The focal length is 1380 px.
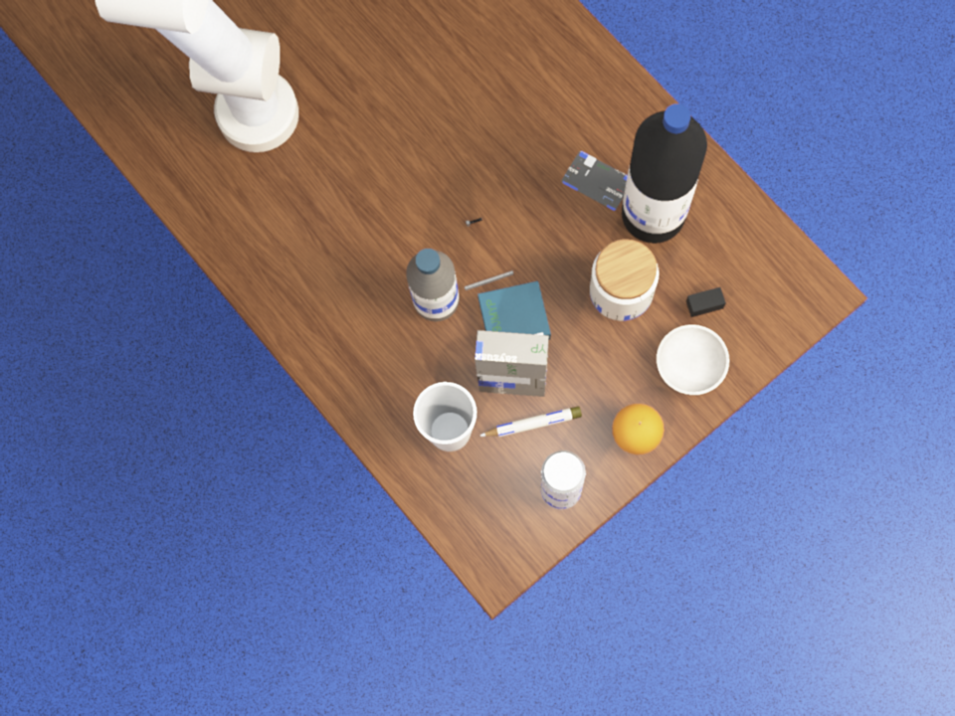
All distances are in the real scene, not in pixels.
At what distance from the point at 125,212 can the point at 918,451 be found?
1592 millimetres

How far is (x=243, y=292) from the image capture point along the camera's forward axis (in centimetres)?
187.7

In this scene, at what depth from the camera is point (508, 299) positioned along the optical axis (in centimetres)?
183.4

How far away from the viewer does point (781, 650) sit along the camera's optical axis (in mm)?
2465

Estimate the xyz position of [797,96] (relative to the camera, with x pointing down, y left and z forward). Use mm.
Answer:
(-520, -636, 2742)

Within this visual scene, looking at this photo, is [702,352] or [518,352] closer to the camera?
[518,352]

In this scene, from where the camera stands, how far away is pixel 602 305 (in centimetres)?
181.3

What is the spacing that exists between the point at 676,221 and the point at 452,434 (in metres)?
0.407

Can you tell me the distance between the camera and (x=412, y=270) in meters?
1.738

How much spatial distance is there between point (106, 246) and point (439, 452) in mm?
1180

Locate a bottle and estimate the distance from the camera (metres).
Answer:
[663, 174], 1.648 metres

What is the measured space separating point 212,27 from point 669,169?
1.826ft

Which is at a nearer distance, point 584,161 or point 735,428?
point 584,161

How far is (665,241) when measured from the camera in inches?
73.70

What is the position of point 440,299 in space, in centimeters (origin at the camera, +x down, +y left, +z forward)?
(-7.5, 4.8, 176.9)

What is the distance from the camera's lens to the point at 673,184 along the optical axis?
5.484ft

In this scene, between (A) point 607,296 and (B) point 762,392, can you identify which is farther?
(B) point 762,392

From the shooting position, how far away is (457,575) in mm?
1768
